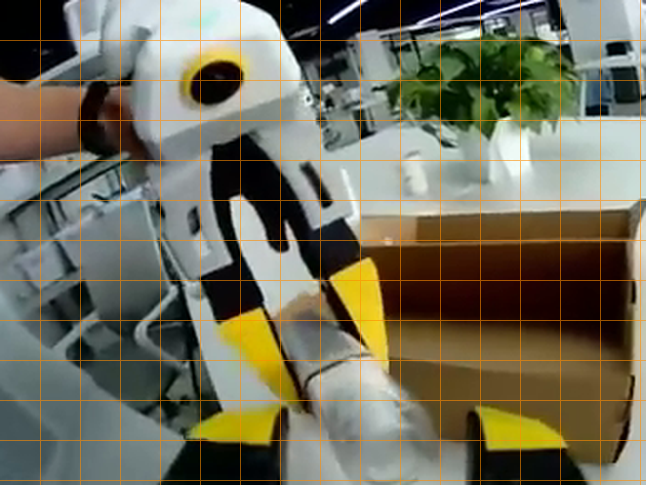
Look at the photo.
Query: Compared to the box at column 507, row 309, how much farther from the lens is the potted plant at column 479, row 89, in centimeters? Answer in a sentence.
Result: The distance from the camera to the potted plant at column 479, row 89 minus the distance to the box at column 507, row 309 comes out to 25.1 centimetres.
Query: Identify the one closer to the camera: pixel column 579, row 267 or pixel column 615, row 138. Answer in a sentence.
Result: Checking pixel column 579, row 267 against pixel column 615, row 138, the one with less depth is pixel column 579, row 267.
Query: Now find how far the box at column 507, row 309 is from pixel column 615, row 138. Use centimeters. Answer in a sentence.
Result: The distance from pixel column 615, row 138 to the box at column 507, row 309 is 69.0 centimetres.
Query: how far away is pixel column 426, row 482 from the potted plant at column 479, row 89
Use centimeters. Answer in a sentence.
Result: In the real scene, the potted plant at column 479, row 89 and pixel column 426, row 482 are separated by 60.3 centimetres, point to point.
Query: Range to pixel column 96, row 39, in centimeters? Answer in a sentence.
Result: The camera sees pixel column 96, row 39 at a depth of 179.7 centimetres.
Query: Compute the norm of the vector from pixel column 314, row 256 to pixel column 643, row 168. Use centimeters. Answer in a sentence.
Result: The direct distance between pixel column 314, row 256 and pixel column 643, row 168 works out to 68.4 centimetres.
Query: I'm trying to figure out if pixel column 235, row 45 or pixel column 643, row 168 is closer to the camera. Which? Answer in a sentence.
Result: Comparing pixel column 235, row 45 with pixel column 643, row 168, the nearer to the camera is pixel column 235, row 45.
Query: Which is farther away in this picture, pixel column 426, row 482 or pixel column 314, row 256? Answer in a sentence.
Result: From the camera's viewpoint, the farther of pixel column 426, row 482 and pixel column 314, row 256 is pixel column 426, row 482.
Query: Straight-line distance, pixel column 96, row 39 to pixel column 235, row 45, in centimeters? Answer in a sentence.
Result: Measured point to point, pixel column 96, row 39 and pixel column 235, row 45 are 242.4 centimetres apart.
